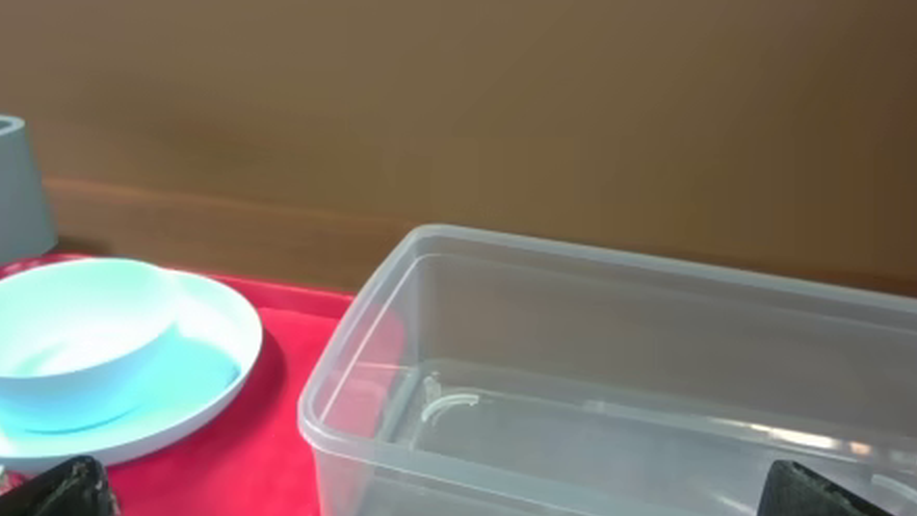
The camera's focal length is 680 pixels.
Which way, right or left, must a person slide the light blue plate at (202, 363) in this image to put it in line with the gripper?
Answer:
right
hey, in this photo is the bowl at (55, 338) on the left or right side of the red plastic serving tray at (217, 496)?
Answer:
left
If the gripper were moved 8 inches forward, would its fingertips stop short of the light blue plate at (202, 363)? True or false?
Answer:
True
which way does the light blue plate at (202, 363) move in the image to get to the red plastic serving tray at (217, 496), up or down?
Answer:
down
Which direction in the image, down or up, should the red plastic serving tray at (217, 496) be moved toward the bowl at (55, 338)?
Answer:
up
